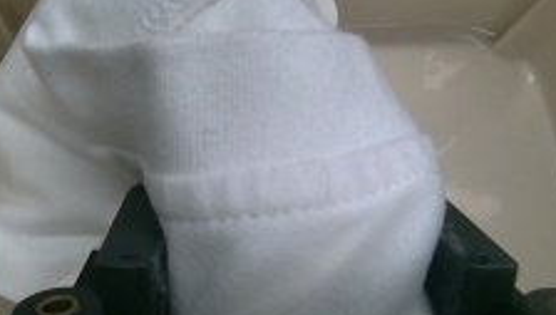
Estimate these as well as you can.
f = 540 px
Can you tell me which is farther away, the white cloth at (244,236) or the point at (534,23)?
The point at (534,23).
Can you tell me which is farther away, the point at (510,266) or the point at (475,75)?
The point at (475,75).
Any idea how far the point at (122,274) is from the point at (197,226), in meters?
0.013 m.
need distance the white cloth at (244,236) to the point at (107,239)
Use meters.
0.022 m.
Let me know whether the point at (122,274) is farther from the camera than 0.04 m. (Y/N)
Y.
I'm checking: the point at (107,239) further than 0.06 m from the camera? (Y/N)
Y.
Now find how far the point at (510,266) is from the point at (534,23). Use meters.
0.121 m.
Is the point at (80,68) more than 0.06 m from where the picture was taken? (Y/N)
Y.
